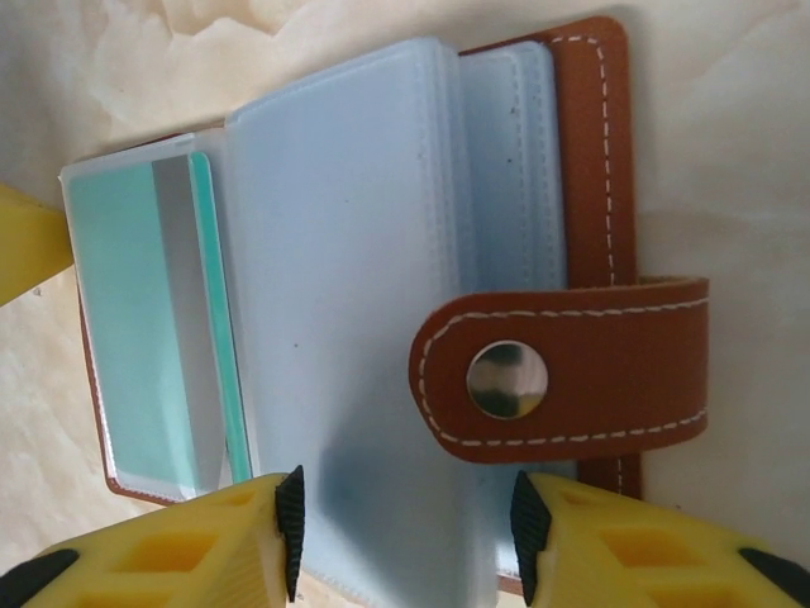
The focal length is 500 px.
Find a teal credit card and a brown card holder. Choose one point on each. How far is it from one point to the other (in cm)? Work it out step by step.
Teal credit card: pixel (144, 234), depth ≈ 12.7 cm
Brown card holder: pixel (620, 341), depth ≈ 6.7 cm
Offset in the image plane ≈ 9.9 cm
Depth offset = 12.7 - 6.7 = 6.0 cm
Distance = √(offset in the image plane² + depth offset²) = √(9.9² + 6.0²) = 11.6 cm
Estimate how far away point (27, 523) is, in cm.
21.3
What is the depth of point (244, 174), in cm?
10.0
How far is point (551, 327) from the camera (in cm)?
6.8
